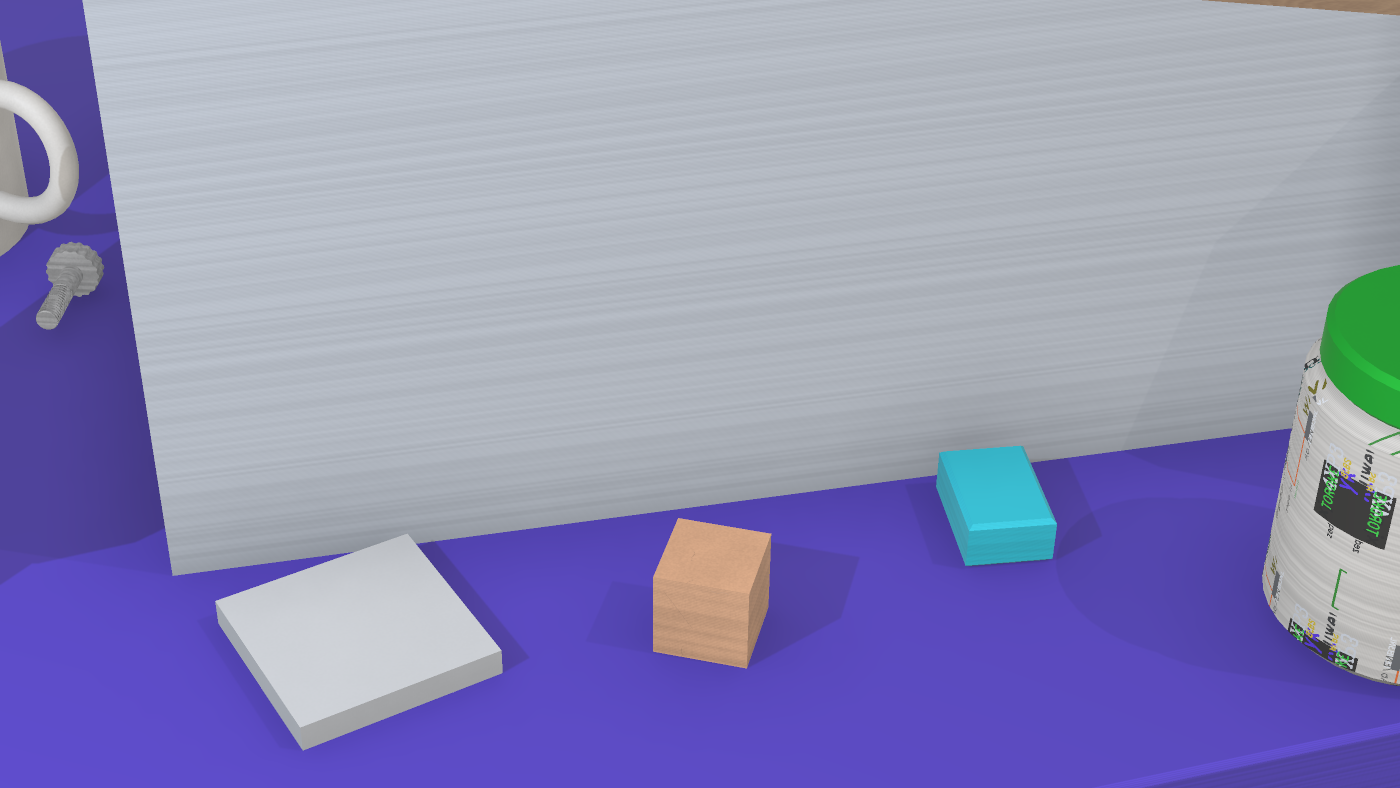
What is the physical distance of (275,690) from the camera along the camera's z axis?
635mm

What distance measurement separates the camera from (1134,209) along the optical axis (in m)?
0.69

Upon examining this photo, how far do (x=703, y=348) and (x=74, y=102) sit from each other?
0.38 meters

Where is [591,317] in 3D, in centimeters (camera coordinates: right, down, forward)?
(-3.2, -2.3, 67.0)

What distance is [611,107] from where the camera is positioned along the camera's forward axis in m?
0.63

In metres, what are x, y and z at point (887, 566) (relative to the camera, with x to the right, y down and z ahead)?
(0.058, 0.053, 0.697)

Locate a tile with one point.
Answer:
[357, 640]

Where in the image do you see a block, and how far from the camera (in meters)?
[995, 506], 0.696 meters

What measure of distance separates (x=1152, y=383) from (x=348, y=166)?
274 millimetres

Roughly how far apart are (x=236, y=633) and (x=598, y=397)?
12.8 centimetres

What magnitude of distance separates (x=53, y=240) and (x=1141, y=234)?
406 mm

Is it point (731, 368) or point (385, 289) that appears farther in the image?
point (731, 368)

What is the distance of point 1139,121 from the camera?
675mm

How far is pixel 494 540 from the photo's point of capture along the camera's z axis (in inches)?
27.76

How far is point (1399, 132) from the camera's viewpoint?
69.9 cm

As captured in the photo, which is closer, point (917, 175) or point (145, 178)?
point (145, 178)

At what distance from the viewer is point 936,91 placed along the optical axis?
65.3 centimetres

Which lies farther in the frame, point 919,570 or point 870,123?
point 919,570

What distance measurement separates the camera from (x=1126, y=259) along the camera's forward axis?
27.69 inches
